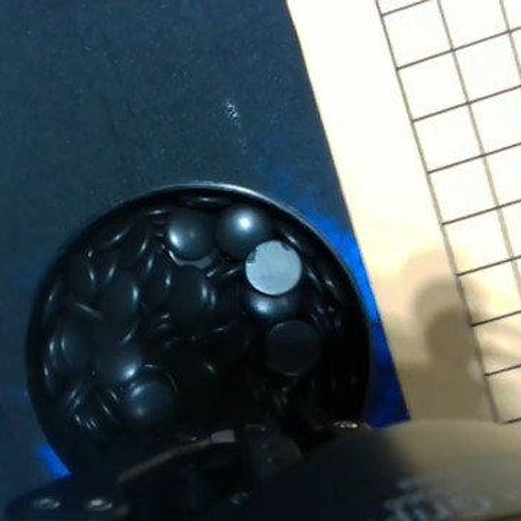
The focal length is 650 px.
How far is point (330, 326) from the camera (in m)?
0.24
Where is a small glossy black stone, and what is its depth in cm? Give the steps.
Position in the image: (190, 225)
Endpoints: (189, 209), (189, 259)
Apparent size = 259 − 209 = 50 px
True size ≈ 1.9 cm
Distance = focal length × true size ÷ apparent size = 650 × 1.9 ÷ 50 = 24.7 cm
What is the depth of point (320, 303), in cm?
24.3
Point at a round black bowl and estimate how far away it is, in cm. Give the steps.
Position in the image: (161, 363)
Endpoints: (26, 351), (353, 285)
Apparent size = √((353 − 26)² + (351 − 285)²) = 334 px
True size ≈ 12.4 cm
Distance = focal length × true size ÷ apparent size = 650 × 12.4 ÷ 334 = 24.1 cm
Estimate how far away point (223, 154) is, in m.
0.28
